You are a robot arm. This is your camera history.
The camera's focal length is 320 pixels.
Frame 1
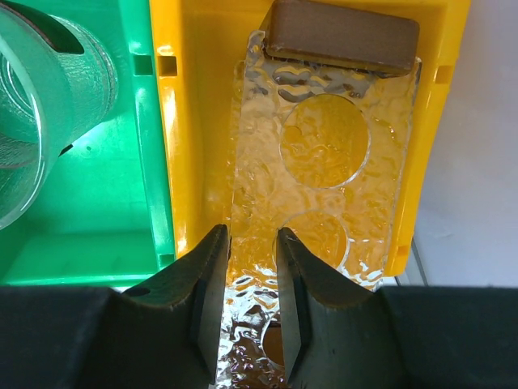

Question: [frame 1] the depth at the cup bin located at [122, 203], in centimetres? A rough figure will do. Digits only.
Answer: 22

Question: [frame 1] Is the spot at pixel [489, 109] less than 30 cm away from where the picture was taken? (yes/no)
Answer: Yes.

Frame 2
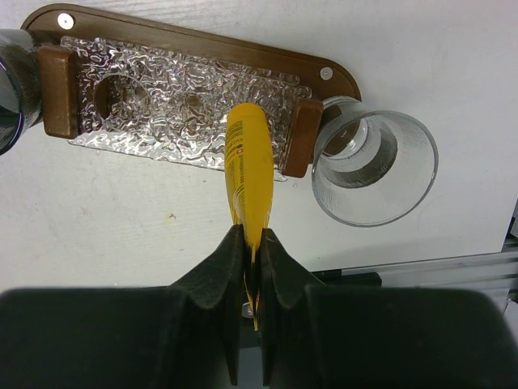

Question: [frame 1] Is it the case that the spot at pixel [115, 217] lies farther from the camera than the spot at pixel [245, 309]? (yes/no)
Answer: Yes.

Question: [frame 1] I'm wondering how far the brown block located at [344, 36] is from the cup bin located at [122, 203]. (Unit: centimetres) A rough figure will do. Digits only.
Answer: 17

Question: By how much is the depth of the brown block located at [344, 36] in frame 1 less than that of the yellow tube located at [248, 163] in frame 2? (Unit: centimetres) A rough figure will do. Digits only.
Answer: 6

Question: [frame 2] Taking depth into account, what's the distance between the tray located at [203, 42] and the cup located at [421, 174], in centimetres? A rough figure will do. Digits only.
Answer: 20

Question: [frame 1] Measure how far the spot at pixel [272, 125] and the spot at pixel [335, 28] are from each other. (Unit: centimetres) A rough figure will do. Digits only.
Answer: 4

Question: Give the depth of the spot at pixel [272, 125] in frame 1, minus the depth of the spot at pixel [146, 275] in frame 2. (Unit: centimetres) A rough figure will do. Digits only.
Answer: -29

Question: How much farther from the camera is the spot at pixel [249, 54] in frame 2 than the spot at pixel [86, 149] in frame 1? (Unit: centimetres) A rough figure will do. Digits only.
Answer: 8

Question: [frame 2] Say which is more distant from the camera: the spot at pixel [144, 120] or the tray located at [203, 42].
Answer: tray located at [203, 42]

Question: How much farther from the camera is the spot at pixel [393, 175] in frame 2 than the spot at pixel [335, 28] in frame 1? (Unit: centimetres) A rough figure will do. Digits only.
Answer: 13

